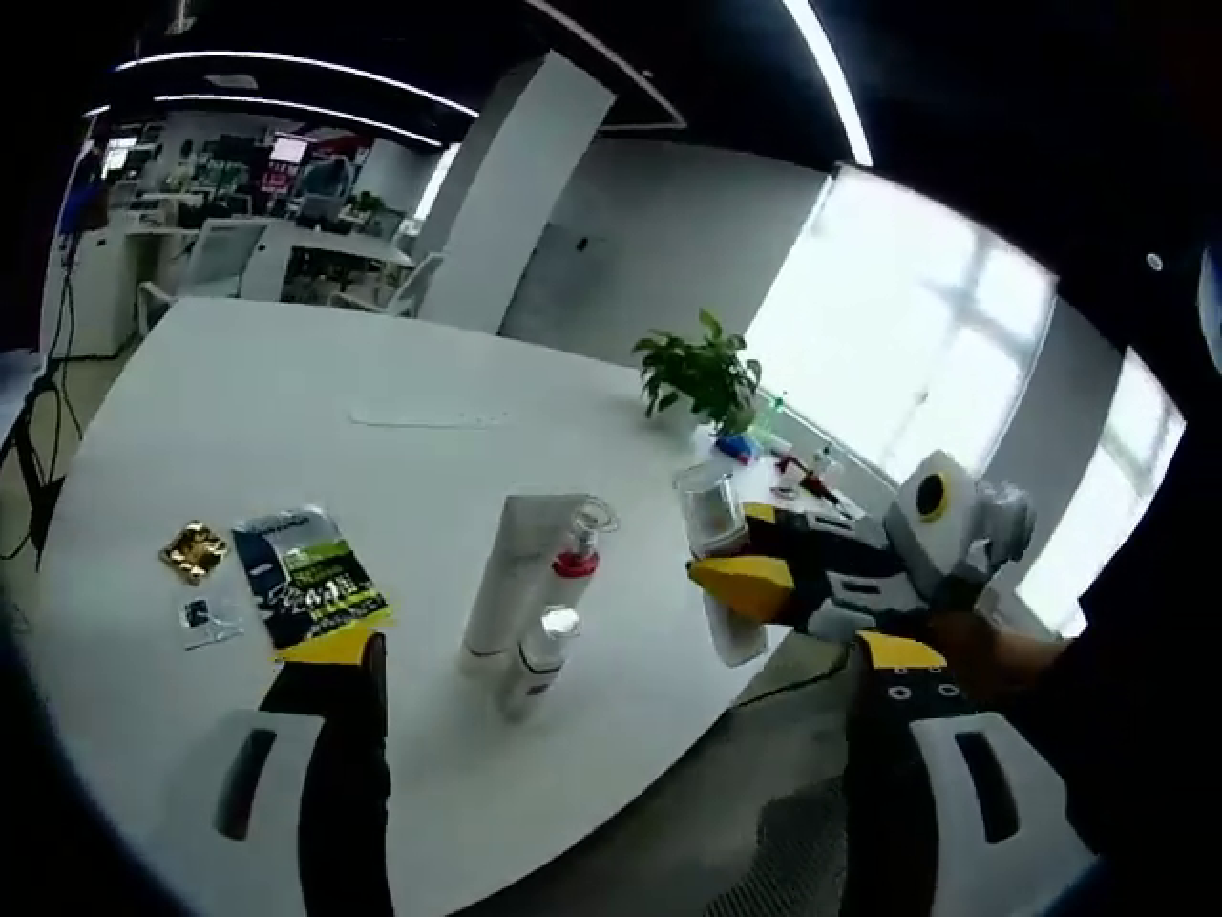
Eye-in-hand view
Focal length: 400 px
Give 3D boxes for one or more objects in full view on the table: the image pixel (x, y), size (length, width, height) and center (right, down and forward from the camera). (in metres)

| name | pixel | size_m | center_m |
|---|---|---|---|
| small white bottle | [539, 658] | [0.034, 0.026, 0.122] | [-0.060, 0.155, 0.261] |

